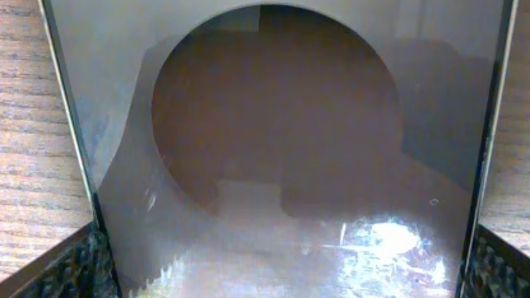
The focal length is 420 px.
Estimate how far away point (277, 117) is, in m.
0.075
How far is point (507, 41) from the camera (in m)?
0.076
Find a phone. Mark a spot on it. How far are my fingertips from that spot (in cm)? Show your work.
Where the fingertips would meet: at (293, 246), depth ≈ 9.5 cm
Phone: at (278, 3), depth ≈ 6.8 cm
Forward = object depth − fingertip depth = 6.8 − 9.5 = -2.7 cm
Right of the fingertips ≈ -0.2 cm
Down from the fingertips ≈ -5.0 cm
Straight-line distance = √(forward² + right² + down²) = √((-2.7)² + (-0.2)² + (-5.0)²) = 5.7 cm
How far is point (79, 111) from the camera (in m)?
0.074
